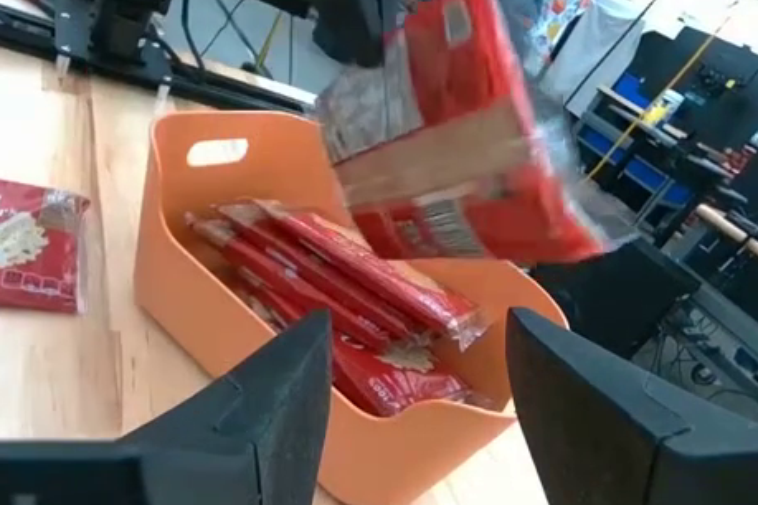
<question>You're trying to reach the basket near <207, 292>. Move left or right?</question>
<answer>left</answer>
<question>What forward distance along the approach axis separates the fingertips from the basket near <207, 292>?</question>
<answer>17.1 cm</answer>
